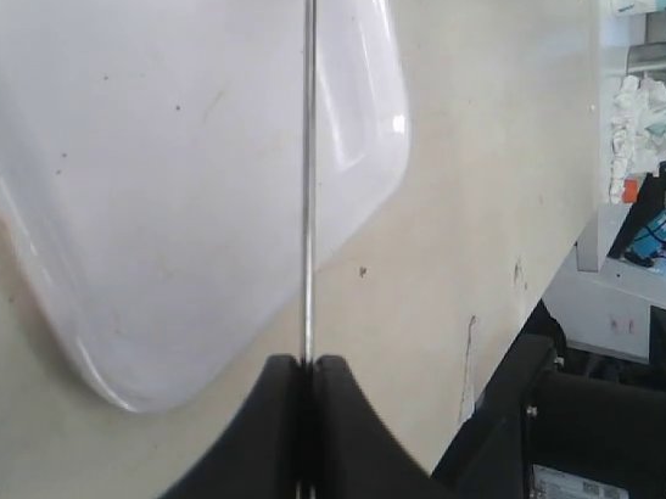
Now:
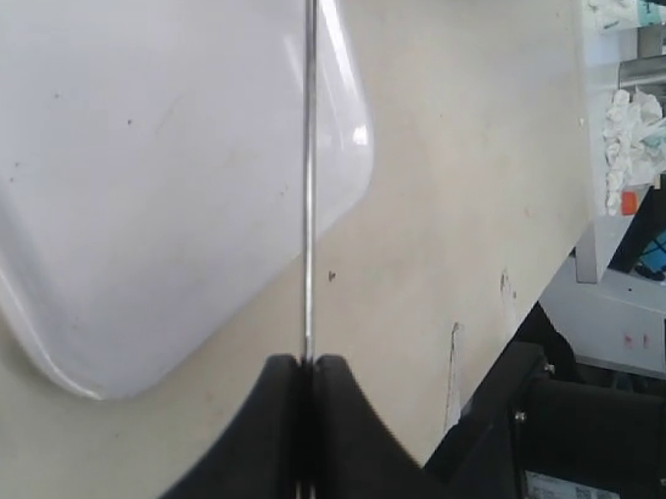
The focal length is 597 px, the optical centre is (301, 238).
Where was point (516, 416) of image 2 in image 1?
[528, 411]
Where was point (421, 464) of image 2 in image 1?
[435, 459]
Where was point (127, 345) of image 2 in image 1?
[170, 349]
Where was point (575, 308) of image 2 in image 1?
[563, 291]
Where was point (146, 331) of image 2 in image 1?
[189, 334]
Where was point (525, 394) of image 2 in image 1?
[537, 389]
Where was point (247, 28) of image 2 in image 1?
[294, 6]
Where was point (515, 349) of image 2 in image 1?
[526, 342]
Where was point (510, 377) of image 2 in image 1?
[522, 370]
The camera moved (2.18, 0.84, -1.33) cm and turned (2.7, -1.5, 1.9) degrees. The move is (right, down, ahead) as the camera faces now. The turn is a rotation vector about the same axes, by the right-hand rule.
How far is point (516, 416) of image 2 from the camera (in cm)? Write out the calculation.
Same point in image 1: (528, 411)
Lens distortion: small
Corrected for the turn = (528, 411) rotated by (-2.7, 1.5, -1.9) degrees = (556, 436)
Disparity in x = 556 − 516 = 40 px
Pixels from centre = 556 − 301 = 255 px
Depth = (focal length × move right − pixels from centre × move ahead) / disparity = (597 × 2.18 − 255 × (-1.33)) / 40 = (1301.46 − (-339.15)) / 40 = 1640.61 / 40 = 41.0 cm
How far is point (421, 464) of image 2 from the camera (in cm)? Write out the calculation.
Same point in image 1: (435, 459)
Lens distortion: small
Corrected for the turn = (435, 459) rotated by (-2.7, 1.5, -1.9) degrees = (462, 488)
Disparity in x = 462 − 421 = 41 px
Pixels from centre = 462 − 301 = 161 px
Depth = (focal length × move right − pixels from centre × move ahead) / disparity = (597 × 2.18 − 161 × (-1.33)) / 41 = (1301.46 − (-214.13)) / 41 = 1515.59 / 41 = 37.0 cm
